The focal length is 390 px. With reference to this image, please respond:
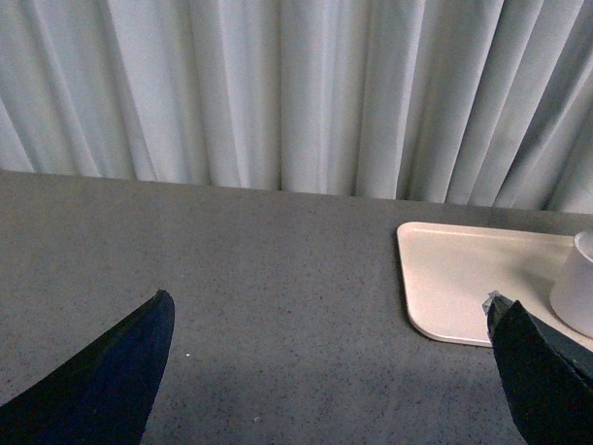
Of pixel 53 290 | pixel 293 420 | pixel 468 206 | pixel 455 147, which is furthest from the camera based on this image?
pixel 468 206

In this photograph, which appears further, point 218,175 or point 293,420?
point 218,175

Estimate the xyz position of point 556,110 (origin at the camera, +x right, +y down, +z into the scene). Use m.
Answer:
(0.370, -0.159, 0.550)

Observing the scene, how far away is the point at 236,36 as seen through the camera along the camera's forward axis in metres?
0.554

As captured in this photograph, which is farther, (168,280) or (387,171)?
(387,171)

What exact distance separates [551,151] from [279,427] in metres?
0.577

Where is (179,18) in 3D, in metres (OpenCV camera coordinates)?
(-0.172, -0.298, 0.562)

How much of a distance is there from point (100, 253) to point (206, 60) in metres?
0.311

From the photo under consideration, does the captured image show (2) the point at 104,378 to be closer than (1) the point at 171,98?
Yes

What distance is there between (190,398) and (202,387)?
0.56 inches

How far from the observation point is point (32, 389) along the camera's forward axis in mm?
65

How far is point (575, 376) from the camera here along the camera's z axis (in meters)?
0.071

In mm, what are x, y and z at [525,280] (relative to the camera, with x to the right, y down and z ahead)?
(286, 72, 482)

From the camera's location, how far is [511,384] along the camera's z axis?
0.089 metres

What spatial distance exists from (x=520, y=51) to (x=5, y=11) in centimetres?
72.5

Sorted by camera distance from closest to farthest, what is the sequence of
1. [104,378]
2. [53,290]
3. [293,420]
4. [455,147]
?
1. [104,378]
2. [293,420]
3. [53,290]
4. [455,147]

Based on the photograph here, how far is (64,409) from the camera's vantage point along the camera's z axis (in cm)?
6.1

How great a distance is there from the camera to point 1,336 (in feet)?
1.257

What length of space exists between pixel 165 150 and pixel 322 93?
0.288 meters

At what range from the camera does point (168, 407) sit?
321mm

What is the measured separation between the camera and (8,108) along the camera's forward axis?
65.1 cm

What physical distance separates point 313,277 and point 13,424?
0.425 metres

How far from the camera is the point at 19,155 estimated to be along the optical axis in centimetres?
69.9
